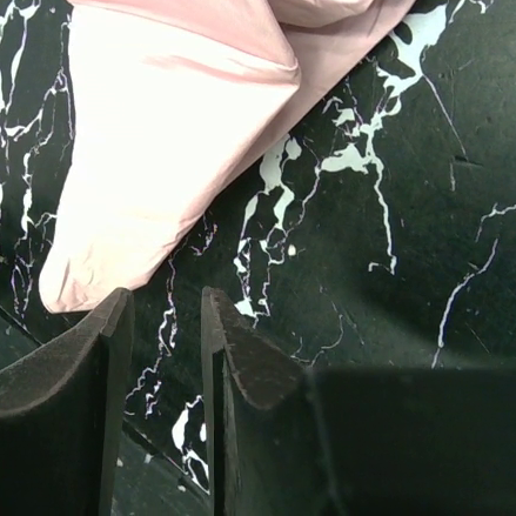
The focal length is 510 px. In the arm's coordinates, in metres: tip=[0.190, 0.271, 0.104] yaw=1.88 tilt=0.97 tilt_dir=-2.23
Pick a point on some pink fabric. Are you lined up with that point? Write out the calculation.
Pink fabric: at (220, 37)
Where the gripper would land if lowered straight down: (304, 258)
Error right in the picture ≈ -0.003 m
Error up in the picture ≈ 0.080 m
Picture right, in the arm's axes = (cos(yaw), sin(yaw)) = (cos(1.88), sin(1.88)) = (-0.304, 0.953)
Picture up, in the arm's axes = (-sin(yaw), cos(yaw)) = (-0.953, -0.304)
Move = error right * picture right + error up * picture up = -0.003 * (-0.304, 0.953) + 0.080 * (-0.953, -0.304) = (-0.075, -0.027) m
New position = tip + move = (0.190, 0.271) + (-0.075, -0.027) = (0.115, 0.244) m
Length of the move = sqrt((-0.075)^2 + (-0.027)^2) = 0.080 m
Lined up (within 0.02 m)? 0.080 >= 0.02, so no
